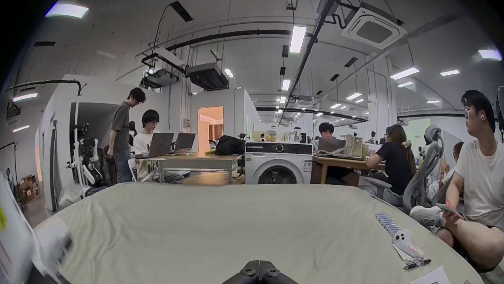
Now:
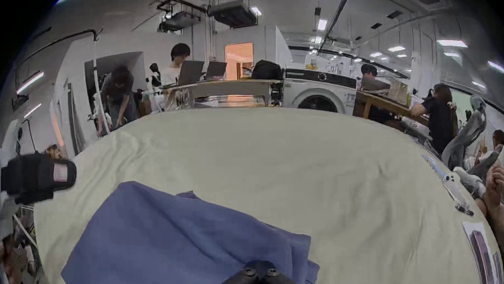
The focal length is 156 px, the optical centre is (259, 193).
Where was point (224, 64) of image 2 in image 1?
[192, 135]
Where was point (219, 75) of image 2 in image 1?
[187, 148]
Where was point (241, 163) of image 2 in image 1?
[191, 270]
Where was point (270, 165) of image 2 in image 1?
[213, 273]
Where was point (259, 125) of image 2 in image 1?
[212, 220]
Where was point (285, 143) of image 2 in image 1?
[230, 245]
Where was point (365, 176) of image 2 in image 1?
[296, 273]
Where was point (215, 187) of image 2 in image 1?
out of view
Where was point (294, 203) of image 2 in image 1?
out of view
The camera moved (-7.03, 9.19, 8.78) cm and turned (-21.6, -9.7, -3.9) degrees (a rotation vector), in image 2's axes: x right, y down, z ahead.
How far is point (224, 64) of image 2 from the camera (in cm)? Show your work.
Match in image 1: (192, 135)
Lens distortion: too large to triangulate
Estimated depth ≈ 124.0 cm
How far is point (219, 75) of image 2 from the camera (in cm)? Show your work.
Match in image 1: (187, 148)
Lens distortion: too large to triangulate
Estimated depth ≈ 128.8 cm
